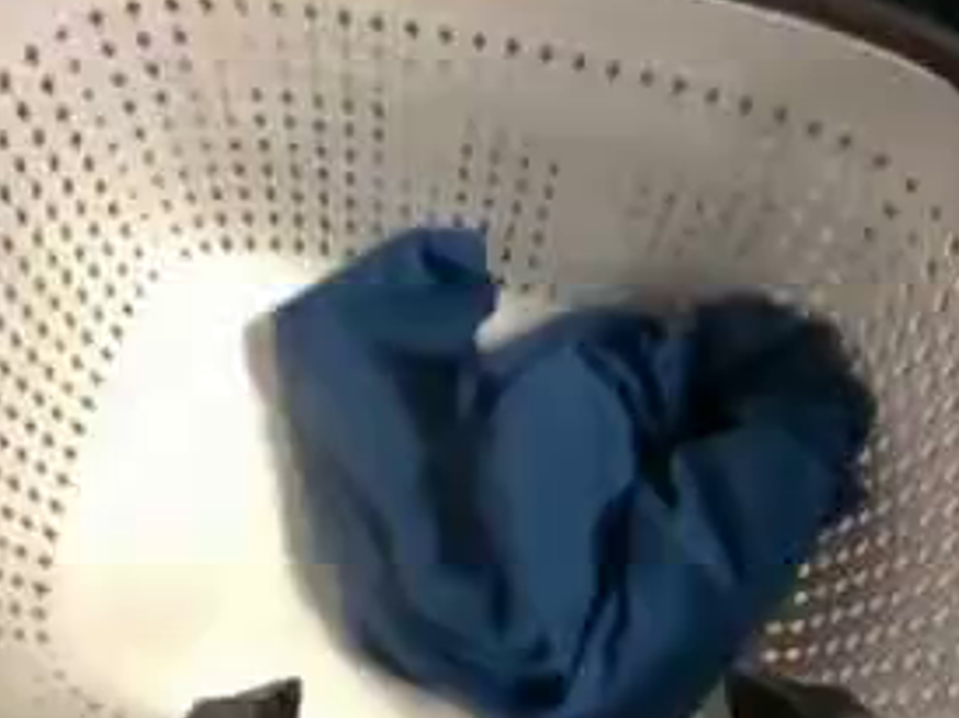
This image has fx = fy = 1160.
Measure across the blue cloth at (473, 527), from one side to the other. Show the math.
True span ≈ 19.9 cm
Edge pixels: (376, 654), (640, 313)
Apparent span = √((640 - 376)² + (654 - 313)²) = 431 px
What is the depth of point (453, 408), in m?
0.522
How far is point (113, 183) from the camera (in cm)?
51.0
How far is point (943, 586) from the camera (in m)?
0.390
